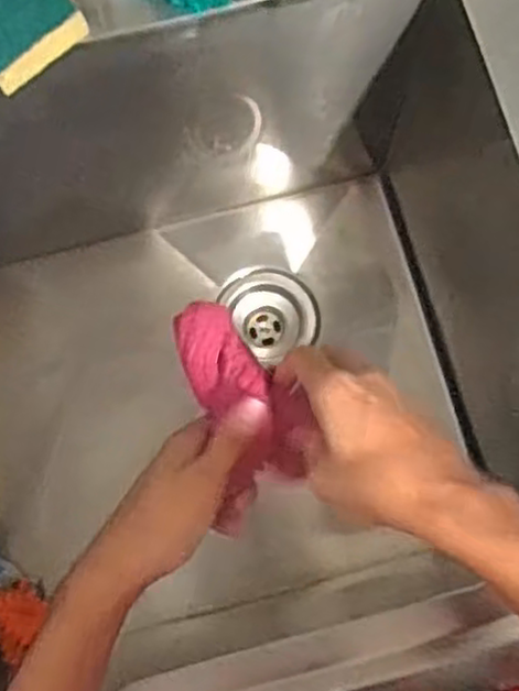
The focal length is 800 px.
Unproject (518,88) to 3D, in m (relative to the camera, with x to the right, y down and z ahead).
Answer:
(0.182, -0.181, 0.559)

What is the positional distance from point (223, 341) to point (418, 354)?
0.415m

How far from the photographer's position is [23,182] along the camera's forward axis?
73.9 cm

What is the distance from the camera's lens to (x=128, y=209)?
0.868 m

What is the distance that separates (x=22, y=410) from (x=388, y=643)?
0.585 m

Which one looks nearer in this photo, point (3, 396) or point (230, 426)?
point (230, 426)

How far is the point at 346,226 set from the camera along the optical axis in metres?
0.894

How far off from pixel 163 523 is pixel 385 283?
0.510 meters

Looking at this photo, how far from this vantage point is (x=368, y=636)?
1.590ft

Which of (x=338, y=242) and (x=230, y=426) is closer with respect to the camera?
(x=230, y=426)

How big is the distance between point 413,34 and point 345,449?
39.0 centimetres

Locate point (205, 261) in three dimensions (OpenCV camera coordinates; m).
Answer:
(-0.064, -0.100, 0.941)

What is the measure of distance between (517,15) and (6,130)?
0.405m

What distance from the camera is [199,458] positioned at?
461 millimetres

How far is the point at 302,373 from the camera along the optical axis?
454mm

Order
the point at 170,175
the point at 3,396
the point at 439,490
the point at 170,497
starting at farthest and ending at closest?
the point at 3,396 → the point at 170,175 → the point at 170,497 → the point at 439,490

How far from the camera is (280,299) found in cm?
89.5

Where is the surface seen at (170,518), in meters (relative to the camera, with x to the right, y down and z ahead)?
(-0.049, 0.096, 0.444)

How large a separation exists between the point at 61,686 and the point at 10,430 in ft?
1.870

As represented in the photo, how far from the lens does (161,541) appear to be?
17.28 inches

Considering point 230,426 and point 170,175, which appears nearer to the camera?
point 230,426

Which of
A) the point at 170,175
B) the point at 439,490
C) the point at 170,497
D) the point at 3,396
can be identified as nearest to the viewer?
the point at 439,490

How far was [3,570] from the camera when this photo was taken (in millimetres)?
777
